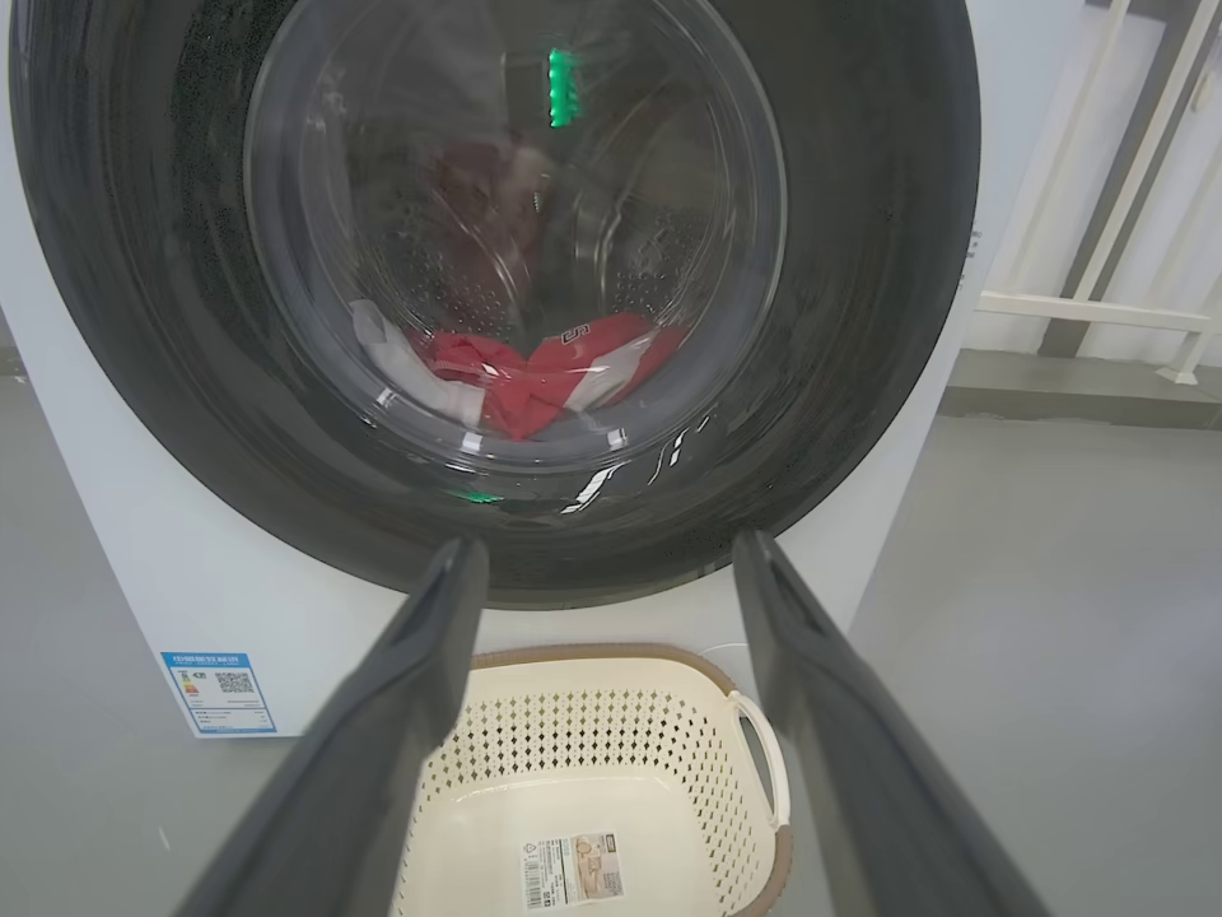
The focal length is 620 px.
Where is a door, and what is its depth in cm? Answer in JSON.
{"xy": [875, 255], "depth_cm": 34.2}
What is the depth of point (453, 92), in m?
0.335
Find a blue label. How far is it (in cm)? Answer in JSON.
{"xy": [219, 693], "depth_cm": 50.5}
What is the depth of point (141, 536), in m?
0.411
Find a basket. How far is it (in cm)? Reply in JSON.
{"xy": [582, 657], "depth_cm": 51.9}
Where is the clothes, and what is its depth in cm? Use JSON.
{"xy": [544, 375], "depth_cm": 45.1}
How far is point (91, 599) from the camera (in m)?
0.608
